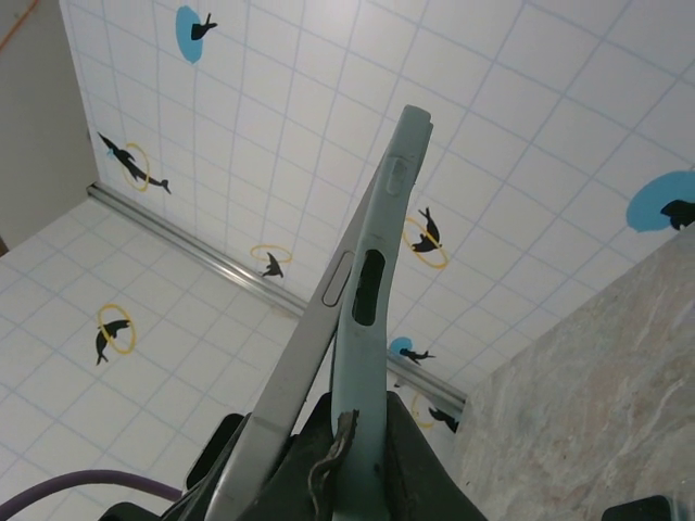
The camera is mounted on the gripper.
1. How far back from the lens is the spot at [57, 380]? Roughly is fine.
73cm
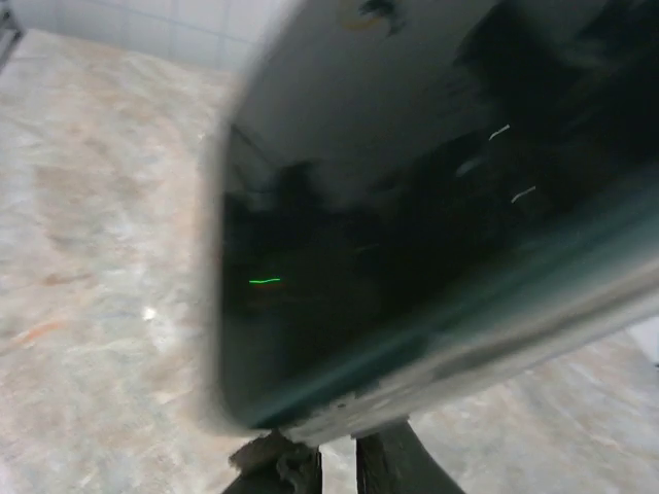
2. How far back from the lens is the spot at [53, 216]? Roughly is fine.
33cm
